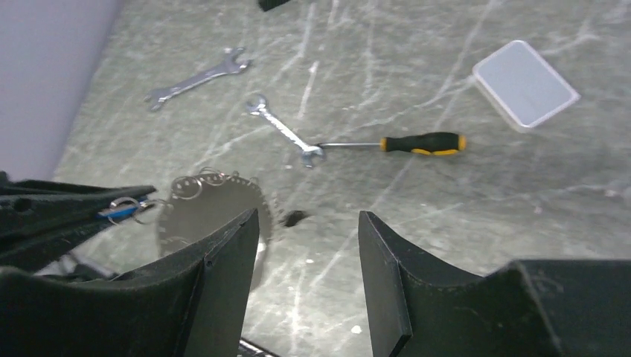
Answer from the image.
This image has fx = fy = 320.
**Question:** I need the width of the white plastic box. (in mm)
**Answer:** 105

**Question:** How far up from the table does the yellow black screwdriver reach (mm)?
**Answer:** 27

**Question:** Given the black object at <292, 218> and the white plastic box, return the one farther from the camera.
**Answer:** black object

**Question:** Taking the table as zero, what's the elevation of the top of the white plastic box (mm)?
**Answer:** 23

